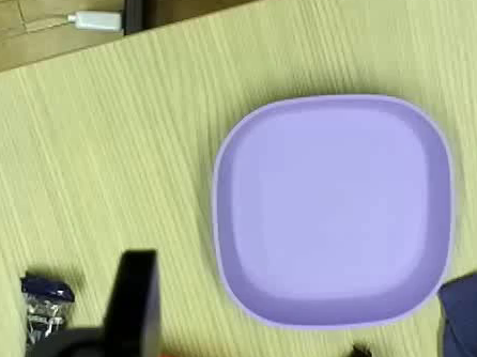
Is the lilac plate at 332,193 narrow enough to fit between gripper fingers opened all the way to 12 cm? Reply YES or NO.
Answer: NO.
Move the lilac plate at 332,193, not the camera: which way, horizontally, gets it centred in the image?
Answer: left
